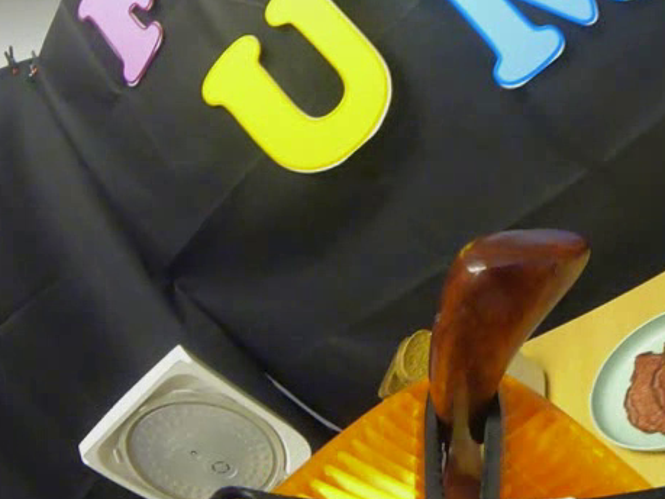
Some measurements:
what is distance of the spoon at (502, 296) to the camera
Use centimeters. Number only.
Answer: 8.7
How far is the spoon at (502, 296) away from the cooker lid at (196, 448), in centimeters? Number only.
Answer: 54.1
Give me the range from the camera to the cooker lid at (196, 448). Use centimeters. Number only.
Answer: 50.7
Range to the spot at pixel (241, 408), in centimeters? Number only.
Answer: 51.8
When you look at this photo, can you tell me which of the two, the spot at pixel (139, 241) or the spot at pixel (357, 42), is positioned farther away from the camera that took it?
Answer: spot at pixel (139, 241)
